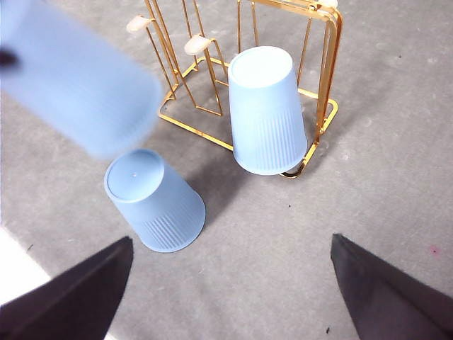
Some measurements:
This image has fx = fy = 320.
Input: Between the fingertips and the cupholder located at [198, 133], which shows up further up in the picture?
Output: The cupholder located at [198, 133].
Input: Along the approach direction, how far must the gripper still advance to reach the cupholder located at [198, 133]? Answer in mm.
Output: Approx. 317 millimeters.
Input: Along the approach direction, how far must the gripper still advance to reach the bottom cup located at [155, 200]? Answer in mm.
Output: Approx. 151 millimeters.
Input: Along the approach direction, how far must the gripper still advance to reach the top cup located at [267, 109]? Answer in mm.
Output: Approx. 173 millimeters.
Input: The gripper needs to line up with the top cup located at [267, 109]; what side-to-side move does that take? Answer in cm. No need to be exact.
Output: 3 centimeters to the right.
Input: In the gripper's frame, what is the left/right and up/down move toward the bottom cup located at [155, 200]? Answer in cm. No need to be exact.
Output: 7 centimeters to the left and 6 centimeters down.
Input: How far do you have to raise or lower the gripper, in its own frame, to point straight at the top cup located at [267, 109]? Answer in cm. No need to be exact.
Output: 2 centimeters up.
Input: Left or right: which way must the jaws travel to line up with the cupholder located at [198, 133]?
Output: Left.
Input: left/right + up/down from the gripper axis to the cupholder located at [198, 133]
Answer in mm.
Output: 46 millimeters to the left and 40 millimeters down.
